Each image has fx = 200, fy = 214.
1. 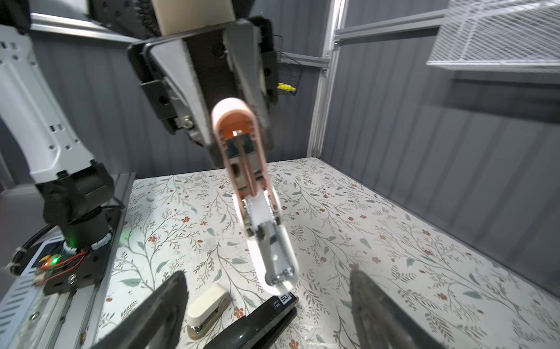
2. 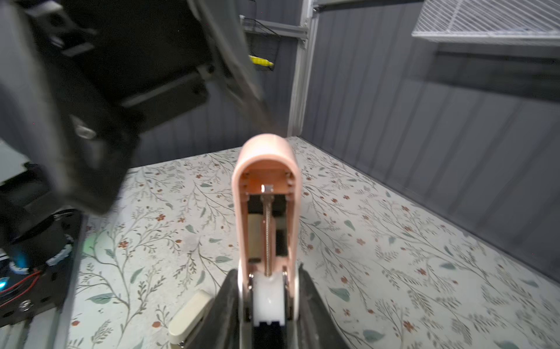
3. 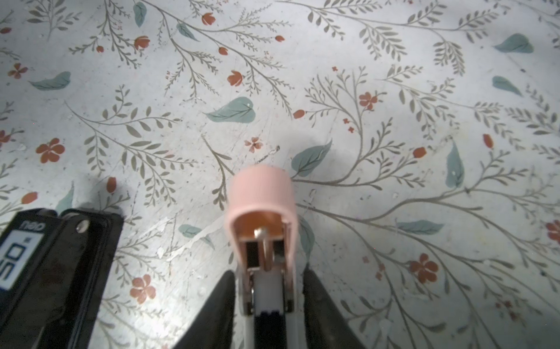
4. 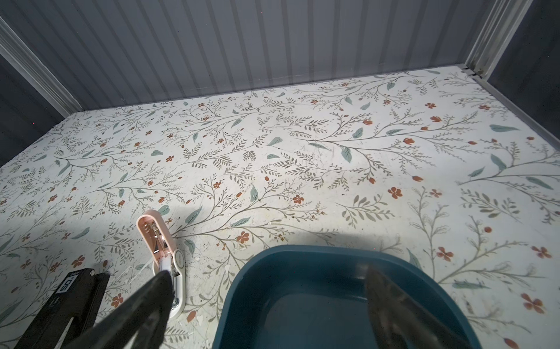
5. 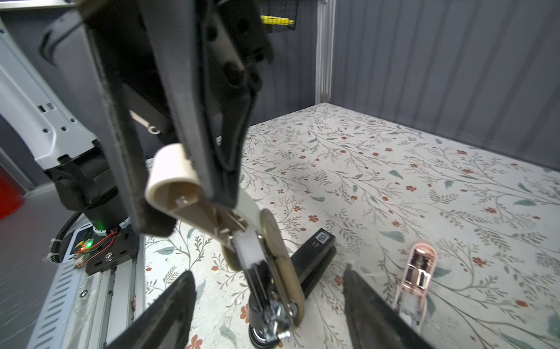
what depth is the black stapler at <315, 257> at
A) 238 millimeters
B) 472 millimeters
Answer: A)
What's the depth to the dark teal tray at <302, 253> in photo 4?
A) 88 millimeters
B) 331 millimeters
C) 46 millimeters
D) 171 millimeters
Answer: D)
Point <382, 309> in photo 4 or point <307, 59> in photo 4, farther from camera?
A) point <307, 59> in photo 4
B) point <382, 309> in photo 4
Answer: A)
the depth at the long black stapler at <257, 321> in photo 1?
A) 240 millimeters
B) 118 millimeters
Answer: A)
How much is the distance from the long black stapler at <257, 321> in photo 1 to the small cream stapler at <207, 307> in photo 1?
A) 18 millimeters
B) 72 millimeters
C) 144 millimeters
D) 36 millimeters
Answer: B)
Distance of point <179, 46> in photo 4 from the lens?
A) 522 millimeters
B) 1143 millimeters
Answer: A)
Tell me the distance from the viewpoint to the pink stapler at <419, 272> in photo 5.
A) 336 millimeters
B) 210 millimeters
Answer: B)
